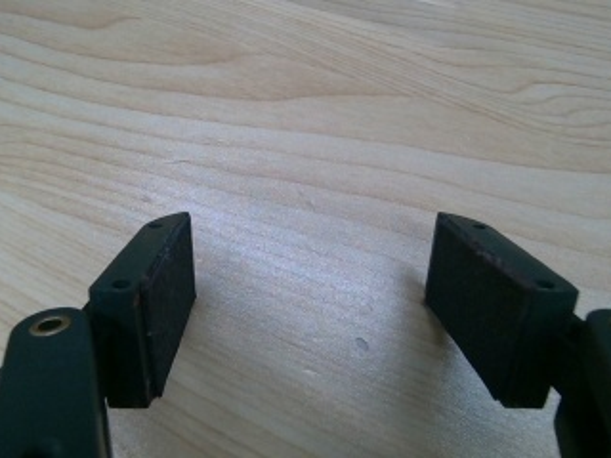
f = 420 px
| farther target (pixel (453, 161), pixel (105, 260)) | Pixel (453, 161). |
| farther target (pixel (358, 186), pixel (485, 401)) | Pixel (358, 186). |
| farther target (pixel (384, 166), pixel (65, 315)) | Pixel (384, 166). |
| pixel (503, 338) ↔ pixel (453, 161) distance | 73 millimeters. |
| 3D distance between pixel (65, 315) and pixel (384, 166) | 96 millimeters. |
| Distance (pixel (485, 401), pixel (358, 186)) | 64 millimeters. |
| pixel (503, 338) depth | 69 millimeters. |
